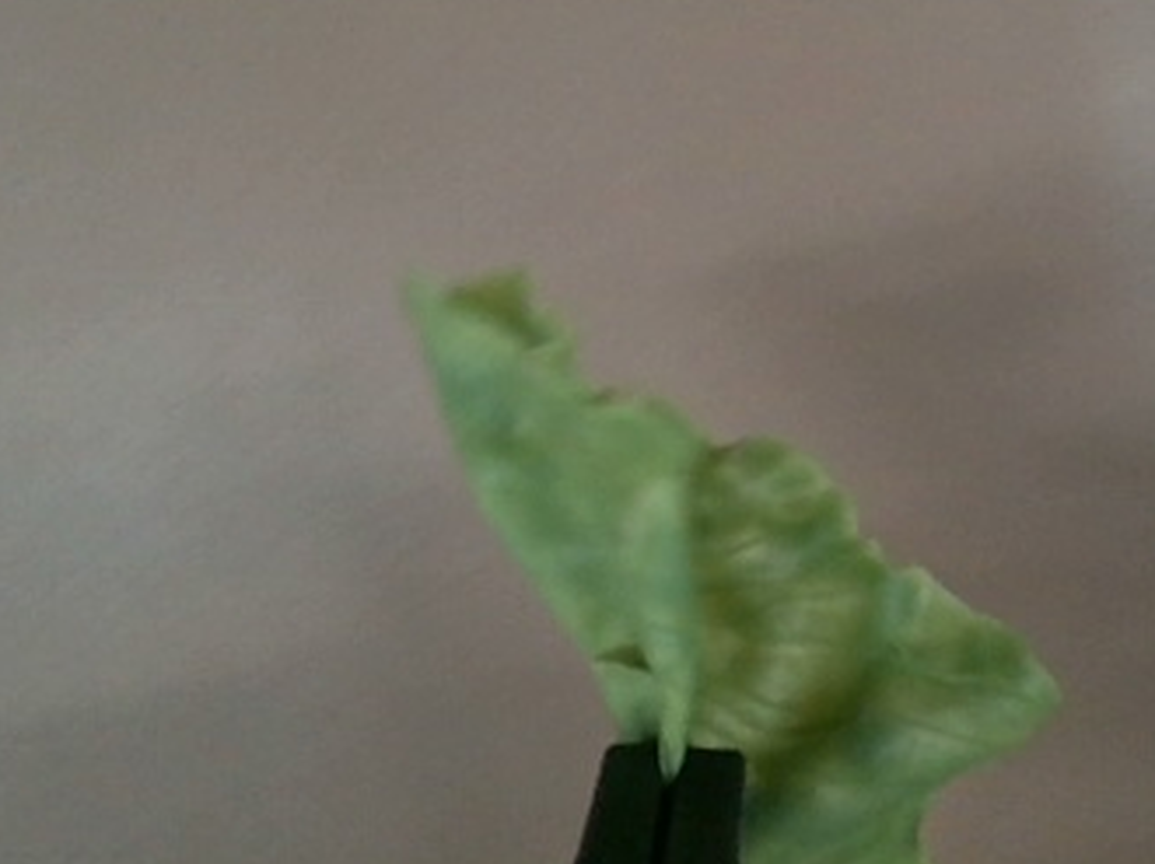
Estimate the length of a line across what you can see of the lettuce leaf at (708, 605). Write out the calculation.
Actual size ≈ 7.9 cm
Edges: (432, 367), (930, 797)
Size in the image = √((930 - 432)² + (797 - 367)²) = 658 px
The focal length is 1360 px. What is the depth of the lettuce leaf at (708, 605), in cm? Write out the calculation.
Depth = focal length × actual size / size in the image = 1360 × 7.9 / 658 = 16.3 cm
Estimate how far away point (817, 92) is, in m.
0.300
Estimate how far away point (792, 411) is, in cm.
30.2
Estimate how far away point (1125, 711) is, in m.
0.304
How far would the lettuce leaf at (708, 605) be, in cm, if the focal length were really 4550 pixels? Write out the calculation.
Depth = focal length × actual size / size in the image = 4550 × 7.9 / 658 = 54.6 cm
